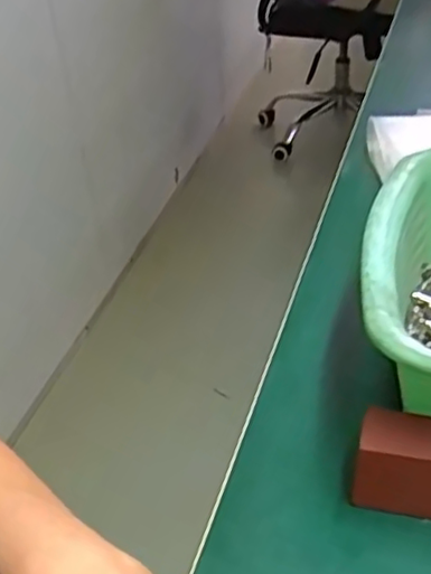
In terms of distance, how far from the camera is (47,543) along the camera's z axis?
21.4 cm

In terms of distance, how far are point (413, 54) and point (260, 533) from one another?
3.348ft

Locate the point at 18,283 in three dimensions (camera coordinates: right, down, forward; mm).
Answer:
(-607, 10, 2213)

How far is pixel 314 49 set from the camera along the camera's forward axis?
2423 mm

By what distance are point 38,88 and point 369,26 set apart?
112.9cm

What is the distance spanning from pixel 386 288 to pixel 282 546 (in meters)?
0.120

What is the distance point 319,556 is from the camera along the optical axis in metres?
0.268

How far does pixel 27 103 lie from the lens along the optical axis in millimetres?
1960

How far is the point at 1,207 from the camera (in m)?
2.133

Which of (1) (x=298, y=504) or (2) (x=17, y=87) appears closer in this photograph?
(1) (x=298, y=504)

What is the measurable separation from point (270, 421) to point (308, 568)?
0.082 metres

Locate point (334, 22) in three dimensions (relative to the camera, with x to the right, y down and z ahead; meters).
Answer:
(0.400, -0.833, 2.498)

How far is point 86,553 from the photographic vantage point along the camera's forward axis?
0.210m

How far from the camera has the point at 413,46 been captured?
1.141 m

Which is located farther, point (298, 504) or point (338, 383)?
point (338, 383)

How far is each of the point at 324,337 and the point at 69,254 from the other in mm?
1832

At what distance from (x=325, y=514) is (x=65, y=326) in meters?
1.994

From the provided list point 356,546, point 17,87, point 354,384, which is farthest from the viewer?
point 17,87

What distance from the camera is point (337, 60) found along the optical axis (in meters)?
2.704

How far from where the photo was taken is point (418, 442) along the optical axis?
270 millimetres

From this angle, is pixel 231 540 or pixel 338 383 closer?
pixel 231 540

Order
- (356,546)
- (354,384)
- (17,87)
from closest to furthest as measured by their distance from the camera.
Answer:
1. (356,546)
2. (354,384)
3. (17,87)

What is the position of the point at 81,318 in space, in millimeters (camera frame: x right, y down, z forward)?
(-420, 115, 2214)
